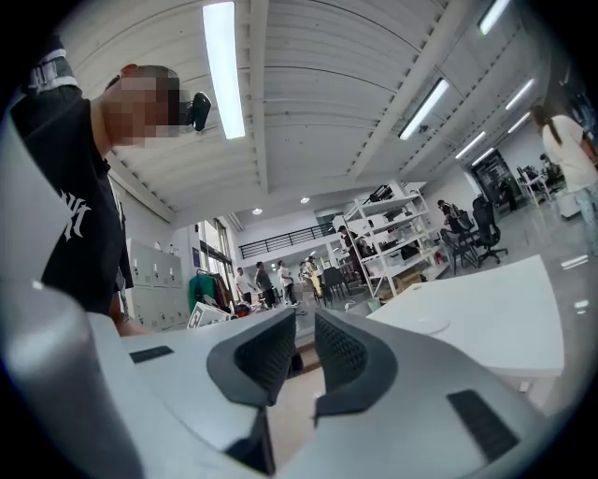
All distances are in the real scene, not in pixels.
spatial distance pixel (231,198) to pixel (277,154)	1.17 m
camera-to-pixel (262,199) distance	2.56 m
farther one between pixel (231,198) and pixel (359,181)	pixel (359,181)
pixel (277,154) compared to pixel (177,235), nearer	pixel (277,154)
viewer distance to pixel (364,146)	2.32 m
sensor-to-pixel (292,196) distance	2.72 m
